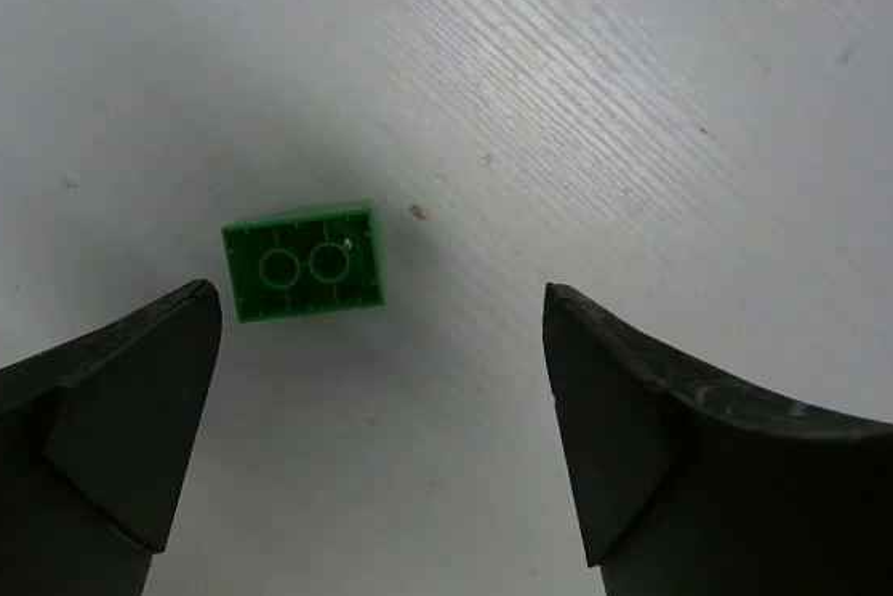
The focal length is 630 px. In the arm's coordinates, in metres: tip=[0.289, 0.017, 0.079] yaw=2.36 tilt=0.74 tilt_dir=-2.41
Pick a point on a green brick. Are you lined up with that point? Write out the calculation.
Green brick: pixel (296, 265)
Where the gripper would land if lowered straight down: (377, 256)
Error right in the image ≈ -0.026 m
Error up in the image ≈ -0.002 m
Image right, in the arm's axes = (cos(yaw), sin(yaw)) = (cos(2.36), sin(2.36)) = (-0.710, 0.704)
Image up, in the arm's axes = (-sin(yaw), cos(yaw)) = (-0.704, -0.710)
Move = error right * image right + error up * image up = -0.026 * (-0.710, 0.704) + (-0.002) * (-0.704, -0.710) = (0.020, -0.017) m
New position = tip + move = (0.289, 0.017) + (0.020, -0.017) = (0.309, 0.000) m
Distance to move = sqrt(0.020^2 + (-0.017)^2) = 0.026 m
Lined up (within 0.02 m)? 0.026 >= 0.02, so no
